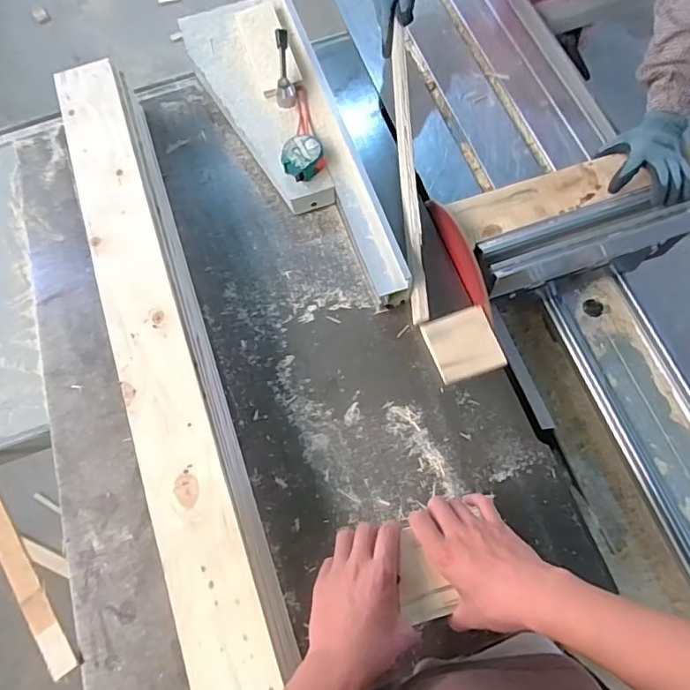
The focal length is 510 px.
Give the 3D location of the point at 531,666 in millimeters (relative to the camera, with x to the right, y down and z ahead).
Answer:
(173, 299, 474)

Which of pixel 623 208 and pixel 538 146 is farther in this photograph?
pixel 538 146

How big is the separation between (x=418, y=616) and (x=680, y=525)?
1.427 ft

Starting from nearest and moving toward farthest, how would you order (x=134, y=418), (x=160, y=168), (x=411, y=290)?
(x=134, y=418) < (x=411, y=290) < (x=160, y=168)

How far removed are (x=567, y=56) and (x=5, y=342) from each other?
40.11 inches

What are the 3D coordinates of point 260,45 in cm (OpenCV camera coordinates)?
(-13.9, -49.3, 84.1)

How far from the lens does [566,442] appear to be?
0.82 metres

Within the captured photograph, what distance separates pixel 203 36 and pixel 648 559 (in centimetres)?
108.0

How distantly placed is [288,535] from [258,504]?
2.13 inches

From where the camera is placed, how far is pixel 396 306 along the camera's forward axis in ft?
2.45

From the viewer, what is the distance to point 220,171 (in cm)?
83.1

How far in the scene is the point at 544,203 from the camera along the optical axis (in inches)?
30.52

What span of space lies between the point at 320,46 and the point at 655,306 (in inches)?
51.71

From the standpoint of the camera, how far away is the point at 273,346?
73.1cm

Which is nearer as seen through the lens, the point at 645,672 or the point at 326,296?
the point at 645,672

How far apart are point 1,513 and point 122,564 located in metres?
0.16

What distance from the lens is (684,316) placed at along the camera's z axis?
1.57 m

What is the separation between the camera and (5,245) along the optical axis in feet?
2.52

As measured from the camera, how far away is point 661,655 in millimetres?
362

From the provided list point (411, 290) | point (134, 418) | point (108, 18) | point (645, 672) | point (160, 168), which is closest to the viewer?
point (645, 672)

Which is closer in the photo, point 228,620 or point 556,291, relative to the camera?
point 228,620

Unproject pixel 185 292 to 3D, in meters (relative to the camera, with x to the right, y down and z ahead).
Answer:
(-0.215, -0.071, 0.691)

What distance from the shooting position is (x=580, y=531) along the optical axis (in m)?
0.62
